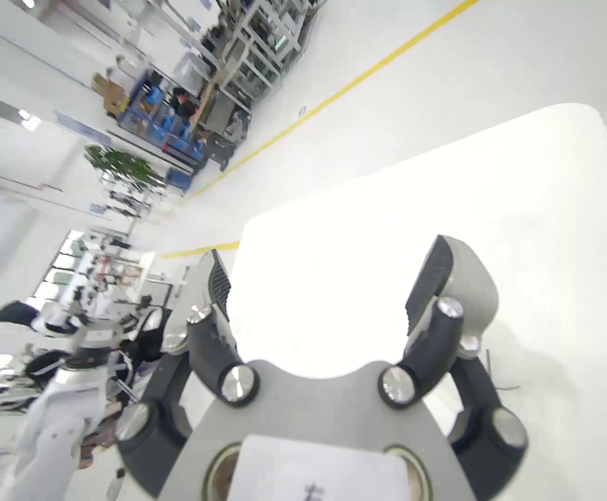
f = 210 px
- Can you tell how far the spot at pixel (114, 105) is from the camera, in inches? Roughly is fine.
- 146 inches
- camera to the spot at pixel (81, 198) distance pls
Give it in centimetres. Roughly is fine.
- 507 centimetres
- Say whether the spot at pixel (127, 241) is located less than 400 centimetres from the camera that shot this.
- nope
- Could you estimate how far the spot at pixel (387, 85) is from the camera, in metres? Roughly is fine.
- 1.66 metres
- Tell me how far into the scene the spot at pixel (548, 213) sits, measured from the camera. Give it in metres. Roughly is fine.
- 0.29 metres
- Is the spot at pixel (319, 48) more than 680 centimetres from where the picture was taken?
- nope
